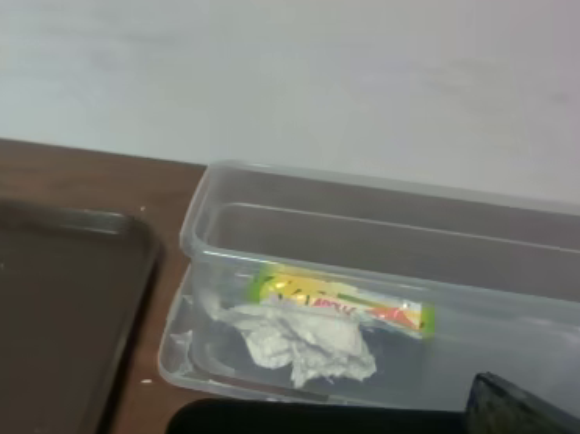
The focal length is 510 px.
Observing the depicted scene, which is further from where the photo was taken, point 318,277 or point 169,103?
point 169,103

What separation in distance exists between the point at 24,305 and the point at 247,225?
6.86 inches

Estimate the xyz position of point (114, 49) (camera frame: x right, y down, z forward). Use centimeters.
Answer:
(-19.6, -18.8, 55.0)

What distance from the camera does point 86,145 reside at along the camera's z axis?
60.0cm

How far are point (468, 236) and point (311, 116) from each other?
259 millimetres

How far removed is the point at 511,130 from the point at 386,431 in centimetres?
41.9

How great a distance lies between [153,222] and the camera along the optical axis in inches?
18.81

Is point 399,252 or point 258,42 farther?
point 258,42

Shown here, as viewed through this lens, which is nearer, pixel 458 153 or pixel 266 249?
pixel 266 249

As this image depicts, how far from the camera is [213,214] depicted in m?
0.363

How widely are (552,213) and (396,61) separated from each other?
0.251 m

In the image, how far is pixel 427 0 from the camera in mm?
531

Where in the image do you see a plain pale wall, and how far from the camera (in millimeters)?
(336,52), 553 millimeters

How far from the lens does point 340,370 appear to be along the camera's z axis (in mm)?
310

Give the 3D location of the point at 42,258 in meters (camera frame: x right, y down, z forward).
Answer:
(-0.206, 0.034, 0.396)

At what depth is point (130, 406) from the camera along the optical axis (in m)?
0.289

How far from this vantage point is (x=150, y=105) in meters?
0.578

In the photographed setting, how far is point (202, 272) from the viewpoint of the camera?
1.085 ft
